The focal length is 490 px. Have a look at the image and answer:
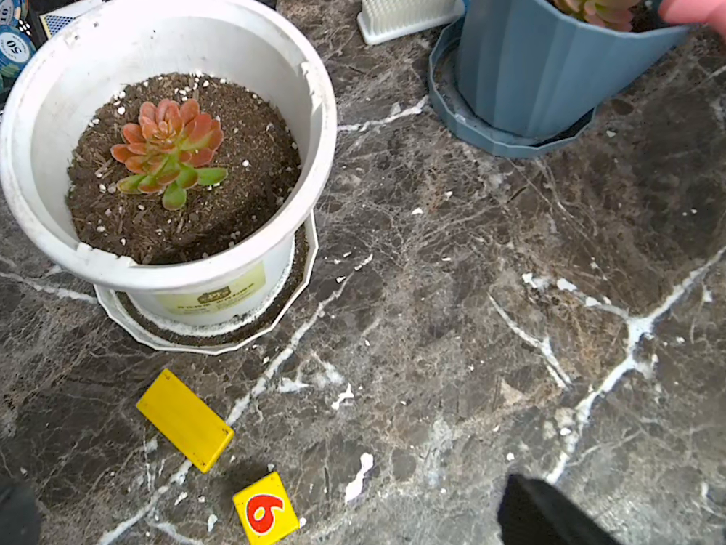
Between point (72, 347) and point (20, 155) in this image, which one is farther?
point (72, 347)

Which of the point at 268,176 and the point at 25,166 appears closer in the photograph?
the point at 25,166

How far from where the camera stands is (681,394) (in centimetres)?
37.6

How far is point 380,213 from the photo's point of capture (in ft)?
1.245

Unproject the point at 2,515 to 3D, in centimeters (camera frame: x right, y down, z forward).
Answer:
(-6.3, 4.0, 7.8)

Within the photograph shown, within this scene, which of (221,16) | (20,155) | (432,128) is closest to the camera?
(20,155)

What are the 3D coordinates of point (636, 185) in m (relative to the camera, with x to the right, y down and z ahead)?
(0.205, -0.066, 0.425)

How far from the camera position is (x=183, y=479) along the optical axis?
0.300 metres

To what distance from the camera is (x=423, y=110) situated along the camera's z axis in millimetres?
417

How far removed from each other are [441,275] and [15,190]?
0.277m

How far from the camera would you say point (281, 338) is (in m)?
0.337

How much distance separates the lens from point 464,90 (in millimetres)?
404

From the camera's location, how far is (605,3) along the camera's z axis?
13.64 inches

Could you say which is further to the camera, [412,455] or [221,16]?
[412,455]

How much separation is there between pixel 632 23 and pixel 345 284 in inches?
9.90

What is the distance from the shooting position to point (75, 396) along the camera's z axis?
0.300 meters

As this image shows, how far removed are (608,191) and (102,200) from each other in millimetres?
371

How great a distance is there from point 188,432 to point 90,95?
198mm

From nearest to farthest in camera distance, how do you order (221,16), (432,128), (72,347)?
(221,16) < (72,347) < (432,128)

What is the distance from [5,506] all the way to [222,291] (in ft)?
0.612

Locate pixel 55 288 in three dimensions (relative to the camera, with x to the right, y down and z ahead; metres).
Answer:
(-0.221, 0.012, 0.318)

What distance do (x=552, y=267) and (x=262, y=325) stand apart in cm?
21.4

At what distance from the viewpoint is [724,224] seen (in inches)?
16.72
